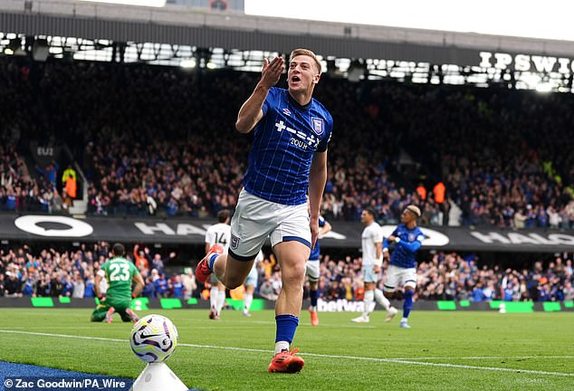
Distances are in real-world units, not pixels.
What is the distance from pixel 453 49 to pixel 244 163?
34.2ft

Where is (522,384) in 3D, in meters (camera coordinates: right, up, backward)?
(1.76, -1.41, -7.73)

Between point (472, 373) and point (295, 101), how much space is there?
2.73m

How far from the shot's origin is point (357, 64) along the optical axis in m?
45.9

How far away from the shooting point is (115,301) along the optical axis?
762 inches

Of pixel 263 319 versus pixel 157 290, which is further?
pixel 157 290

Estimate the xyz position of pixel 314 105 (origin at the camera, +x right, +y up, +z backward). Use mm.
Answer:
(242, 788, -9078)

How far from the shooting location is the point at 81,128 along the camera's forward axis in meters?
43.8

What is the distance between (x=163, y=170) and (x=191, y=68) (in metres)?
5.68

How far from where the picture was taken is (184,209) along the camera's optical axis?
4144 cm

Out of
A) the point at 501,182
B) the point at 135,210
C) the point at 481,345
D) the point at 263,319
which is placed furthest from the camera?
the point at 501,182

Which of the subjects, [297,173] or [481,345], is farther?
[481,345]

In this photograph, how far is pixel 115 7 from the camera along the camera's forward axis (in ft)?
131

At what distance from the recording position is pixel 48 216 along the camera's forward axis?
38781 millimetres

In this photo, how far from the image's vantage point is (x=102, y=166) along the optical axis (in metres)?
42.2

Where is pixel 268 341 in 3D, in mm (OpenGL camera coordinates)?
(-241, -1899, -13477)

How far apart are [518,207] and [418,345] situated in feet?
119

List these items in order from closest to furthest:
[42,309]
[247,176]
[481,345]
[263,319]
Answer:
[247,176]
[481,345]
[263,319]
[42,309]

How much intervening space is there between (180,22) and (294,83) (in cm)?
3318

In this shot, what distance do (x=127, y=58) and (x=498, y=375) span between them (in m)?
39.4

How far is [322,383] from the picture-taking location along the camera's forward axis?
763cm

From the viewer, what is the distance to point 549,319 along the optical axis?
26.7 meters

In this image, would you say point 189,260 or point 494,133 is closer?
point 189,260
